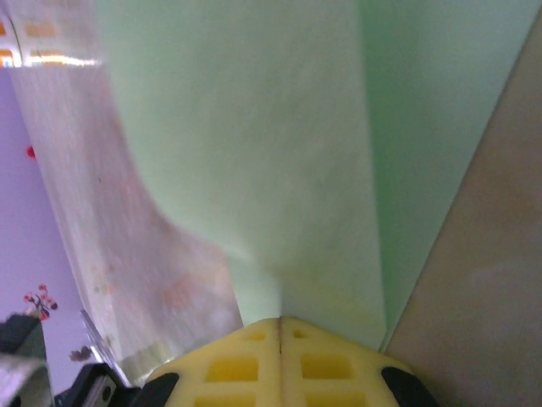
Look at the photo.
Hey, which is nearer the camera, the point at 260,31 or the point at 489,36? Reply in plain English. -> The point at 489,36, I think.
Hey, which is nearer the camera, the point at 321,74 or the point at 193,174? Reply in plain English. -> The point at 321,74, I think.
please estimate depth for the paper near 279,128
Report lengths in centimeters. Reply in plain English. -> Looks like 7.8 cm.
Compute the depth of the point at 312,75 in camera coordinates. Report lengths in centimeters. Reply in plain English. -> Close to 6.6 cm.
